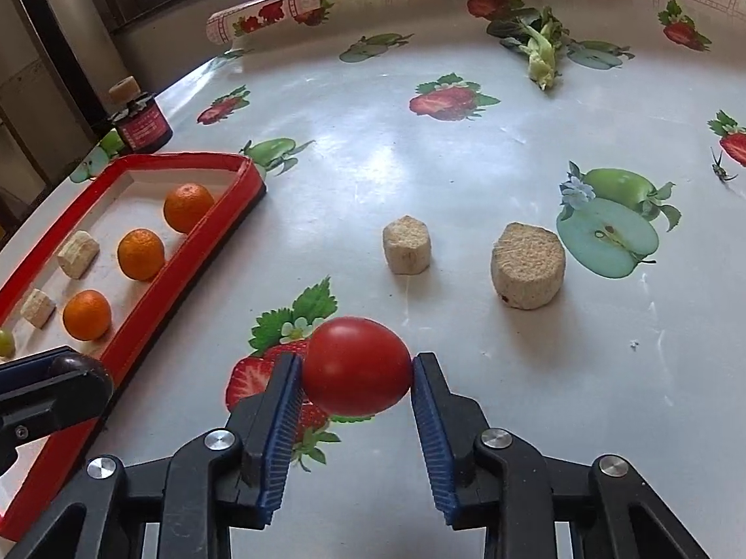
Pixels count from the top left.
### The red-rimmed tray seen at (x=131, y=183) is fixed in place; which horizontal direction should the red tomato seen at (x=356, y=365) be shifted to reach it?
Left.

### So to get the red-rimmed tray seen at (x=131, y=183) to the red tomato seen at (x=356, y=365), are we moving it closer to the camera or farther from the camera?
Closer.

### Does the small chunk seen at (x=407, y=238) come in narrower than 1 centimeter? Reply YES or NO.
NO.

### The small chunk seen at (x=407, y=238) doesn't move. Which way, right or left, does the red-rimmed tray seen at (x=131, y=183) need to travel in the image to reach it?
Right.

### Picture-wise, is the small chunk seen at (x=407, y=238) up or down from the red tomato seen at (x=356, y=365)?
Up.

